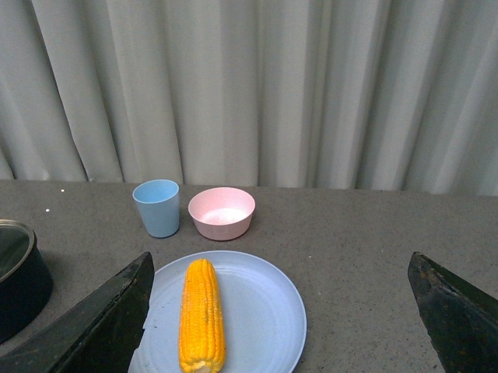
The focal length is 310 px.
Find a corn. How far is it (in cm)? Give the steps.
Position in the image: (201, 336)
Edge pixels: (180, 315), (222, 315)
Apparent size = 222 − 180 = 42 px
True size ≈ 4.8 cm
Depth = focal length × true size / apparent size = 310 × 4.8 / 42 = 35.4 cm
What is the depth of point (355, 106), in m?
0.608
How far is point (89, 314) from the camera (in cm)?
7.0
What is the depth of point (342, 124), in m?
0.637
